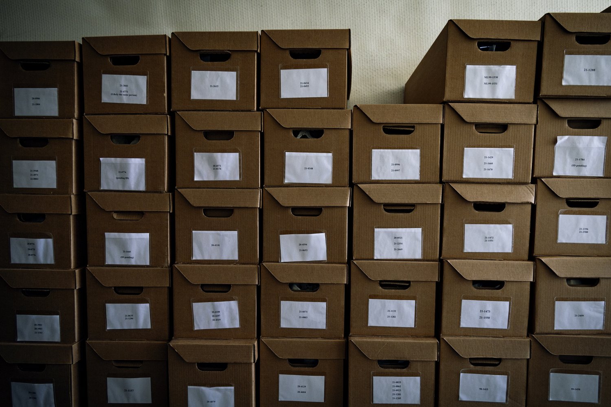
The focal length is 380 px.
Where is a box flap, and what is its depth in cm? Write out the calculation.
Pixel: (397, 348)
Endpoints: (348, 340), (437, 350)
Span in pixels = sqrt((437 - 348)**2 + (350 - 340)**2) = 90 px
Actual span ~ 33.5 cm
Distance from the camera = focal length * actual span / span in pixels = 380 * 33.5 / 90 = 141.4 cm
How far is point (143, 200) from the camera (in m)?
1.455
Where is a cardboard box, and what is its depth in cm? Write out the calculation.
Pixel: (478, 63)
Endpoints: (405, 84), (536, 47)
Span in pixels = sqrt((536 - 405)**2 + (84 - 47)**2) = 136 px
Actual span ~ 49.0 cm
Distance from the camera = focal length * actual span / span in pixels = 380 * 49.0 / 136 = 136.9 cm
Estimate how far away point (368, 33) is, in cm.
187.6
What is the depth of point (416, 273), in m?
1.430
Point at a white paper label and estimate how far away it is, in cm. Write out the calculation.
Pixel: (487, 163)
Endpoints: (462, 163), (513, 163)
Span in pixels = 513 - 462 = 51 px
Actual span ~ 18.4 cm
Distance from the camera = focal length * actual span / span in pixels = 380 * 18.4 / 51 = 137.1 cm
